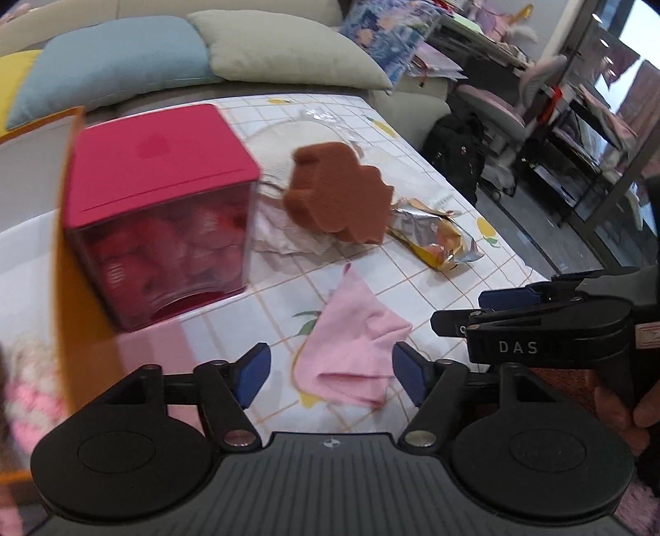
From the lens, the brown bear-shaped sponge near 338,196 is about 24.5cm away.
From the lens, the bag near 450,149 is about 80.9cm away.
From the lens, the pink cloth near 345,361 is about 22.5cm away.
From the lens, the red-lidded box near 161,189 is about 13.8cm away.
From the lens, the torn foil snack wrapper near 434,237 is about 31.4cm away.
